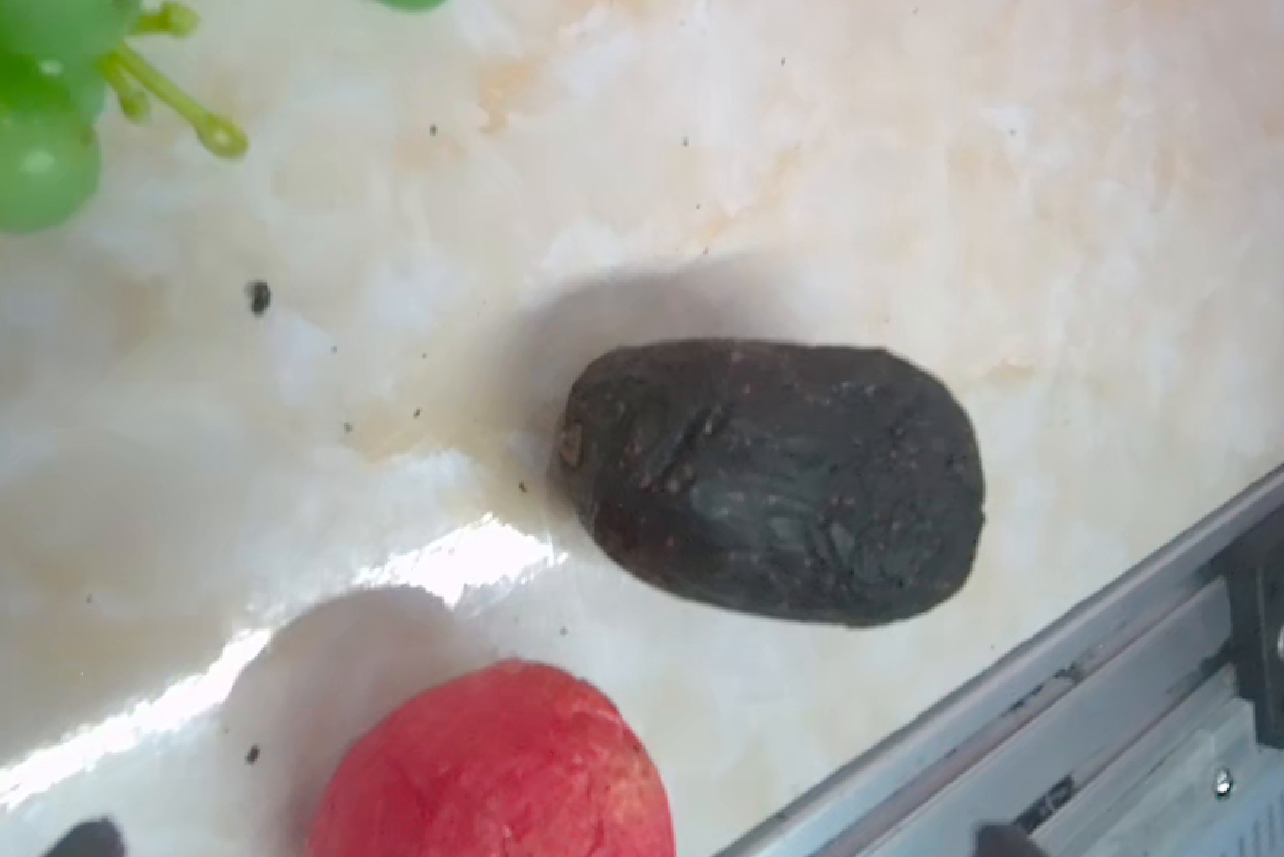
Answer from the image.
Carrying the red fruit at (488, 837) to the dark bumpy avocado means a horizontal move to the right in the frame.
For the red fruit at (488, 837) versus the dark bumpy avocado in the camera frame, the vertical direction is down.
